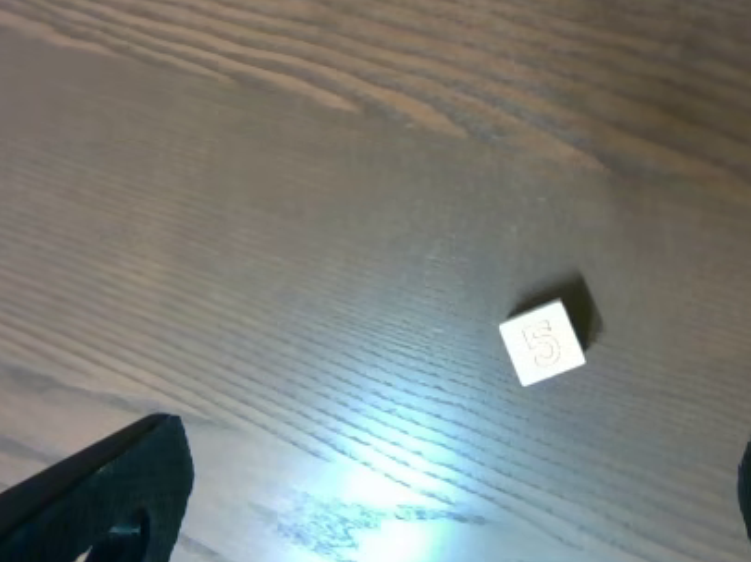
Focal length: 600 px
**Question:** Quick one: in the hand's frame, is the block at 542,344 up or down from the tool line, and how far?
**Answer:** Down: 91 mm

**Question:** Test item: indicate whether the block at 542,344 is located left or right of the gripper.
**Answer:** Right

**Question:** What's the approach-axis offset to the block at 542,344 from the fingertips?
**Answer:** Roughly 151 mm

